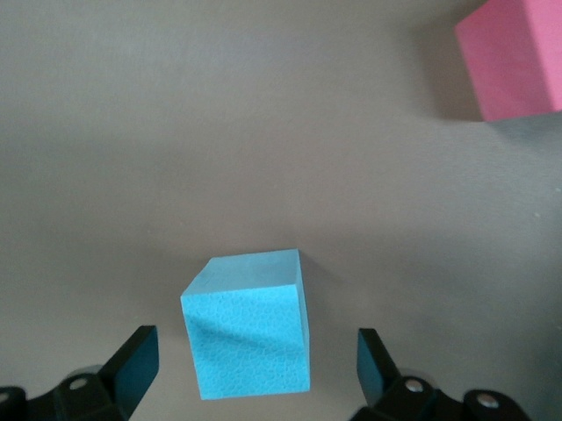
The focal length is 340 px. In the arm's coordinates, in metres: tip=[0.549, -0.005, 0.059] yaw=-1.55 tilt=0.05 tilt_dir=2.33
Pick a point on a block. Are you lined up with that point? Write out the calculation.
Block: at (242, 306)
Where the gripper would land: (260, 334)
Offset right in the picture: about -0.009 m
Offset up in the picture: about 0.015 m
Picture right, in the arm's axes = (cos(yaw), sin(yaw)) = (cos(-1.55), sin(-1.55)) = (0.021, -1.000)
Picture up, in the arm's axes = (-sin(yaw), cos(yaw)) = (1.000, 0.021)
Move = offset right * picture right + offset up * picture up = -0.009 * (0.021, -1.000) + 0.015 * (1.000, 0.021) = (0.015, 0.009) m
Target = tip + move = (0.549, -0.005) + (0.015, 0.009) = (0.564, 0.004) m
Length of the move = sqrt(0.015^2 + 0.009^2) = 0.017 m
Lined up (within 0.02 m)? 0.017 < 0.02, so yes
